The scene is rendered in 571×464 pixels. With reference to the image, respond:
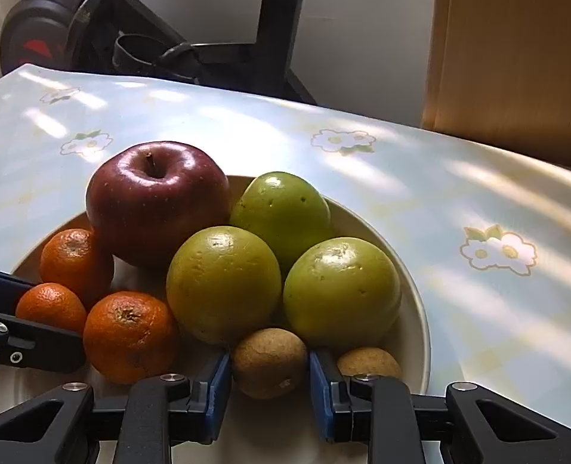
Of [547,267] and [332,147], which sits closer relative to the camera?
[547,267]

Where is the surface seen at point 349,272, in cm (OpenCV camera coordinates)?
(2.3, 1.5, 16.2)

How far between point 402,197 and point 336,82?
81.4cm

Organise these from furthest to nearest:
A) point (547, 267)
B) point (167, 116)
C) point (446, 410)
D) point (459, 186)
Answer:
point (167, 116) → point (459, 186) → point (547, 267) → point (446, 410)

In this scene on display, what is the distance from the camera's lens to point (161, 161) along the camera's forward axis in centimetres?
19.9

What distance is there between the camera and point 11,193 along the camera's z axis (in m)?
0.292

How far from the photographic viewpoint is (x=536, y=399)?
0.534ft

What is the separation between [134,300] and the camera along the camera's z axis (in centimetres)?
16.8

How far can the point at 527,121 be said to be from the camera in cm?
31.7

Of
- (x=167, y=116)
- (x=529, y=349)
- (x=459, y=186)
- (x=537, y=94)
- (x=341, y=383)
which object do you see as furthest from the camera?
(x=167, y=116)

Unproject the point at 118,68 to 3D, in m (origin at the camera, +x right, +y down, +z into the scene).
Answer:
(-0.245, -0.245, 0.599)

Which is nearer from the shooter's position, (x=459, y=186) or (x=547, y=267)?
(x=547, y=267)

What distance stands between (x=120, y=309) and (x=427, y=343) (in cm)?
11.8

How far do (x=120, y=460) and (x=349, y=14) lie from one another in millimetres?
990

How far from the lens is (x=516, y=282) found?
211 millimetres

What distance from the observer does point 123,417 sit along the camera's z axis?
83 millimetres

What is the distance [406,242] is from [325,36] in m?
0.842

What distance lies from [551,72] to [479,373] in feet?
0.794

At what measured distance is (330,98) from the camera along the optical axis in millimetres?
1041

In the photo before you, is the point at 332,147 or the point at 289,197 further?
the point at 332,147

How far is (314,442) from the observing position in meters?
0.154

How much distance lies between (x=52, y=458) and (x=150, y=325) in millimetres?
106

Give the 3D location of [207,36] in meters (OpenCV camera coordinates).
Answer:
(-0.196, -0.504, 1.056)
